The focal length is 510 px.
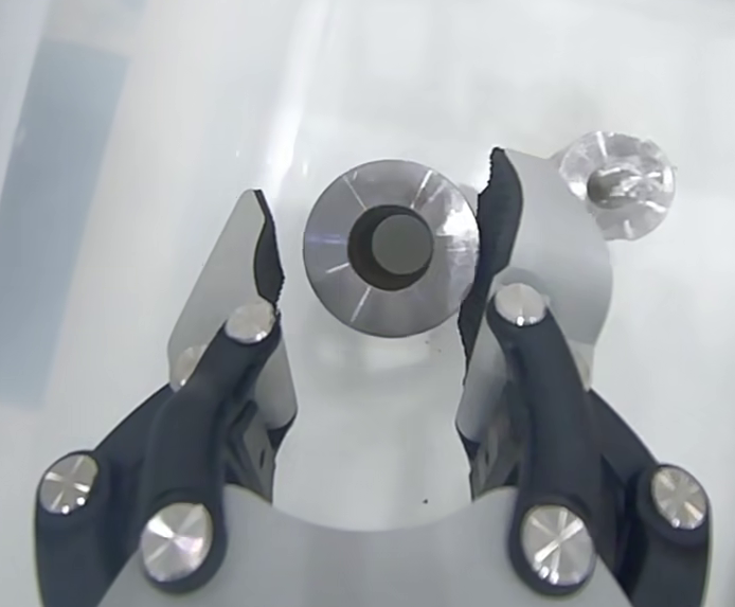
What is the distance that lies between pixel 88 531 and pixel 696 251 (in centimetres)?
15.8

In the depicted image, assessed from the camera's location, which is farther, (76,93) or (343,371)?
(343,371)

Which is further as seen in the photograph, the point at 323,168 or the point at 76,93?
the point at 323,168

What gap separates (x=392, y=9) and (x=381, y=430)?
0.132 metres

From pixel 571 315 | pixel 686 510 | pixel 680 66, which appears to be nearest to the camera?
pixel 686 510

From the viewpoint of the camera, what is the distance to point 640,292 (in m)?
0.150

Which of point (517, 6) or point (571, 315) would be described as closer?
point (571, 315)

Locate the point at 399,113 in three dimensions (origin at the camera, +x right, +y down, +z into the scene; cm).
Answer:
(0.9, -5.9, 15.1)

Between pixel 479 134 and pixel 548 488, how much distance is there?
11.1cm

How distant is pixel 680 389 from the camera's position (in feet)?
0.499

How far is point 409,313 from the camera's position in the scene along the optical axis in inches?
4.38

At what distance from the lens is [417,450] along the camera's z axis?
0.167 m

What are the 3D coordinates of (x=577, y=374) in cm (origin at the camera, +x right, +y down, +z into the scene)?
(3.2, 1.1, 8.1)

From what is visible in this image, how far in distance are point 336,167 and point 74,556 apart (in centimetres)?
11.6

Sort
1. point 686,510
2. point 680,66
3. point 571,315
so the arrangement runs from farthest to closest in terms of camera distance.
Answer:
1. point 680,66
2. point 571,315
3. point 686,510

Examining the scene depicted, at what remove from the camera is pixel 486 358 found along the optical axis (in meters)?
0.087

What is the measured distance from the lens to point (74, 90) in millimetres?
93

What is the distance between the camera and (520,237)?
0.311 feet

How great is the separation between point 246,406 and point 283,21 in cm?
12.4

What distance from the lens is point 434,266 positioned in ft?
0.356

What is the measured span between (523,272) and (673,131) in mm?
90

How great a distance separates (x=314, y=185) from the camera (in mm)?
158

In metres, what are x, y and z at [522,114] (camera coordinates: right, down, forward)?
(0.047, -0.057, 0.146)
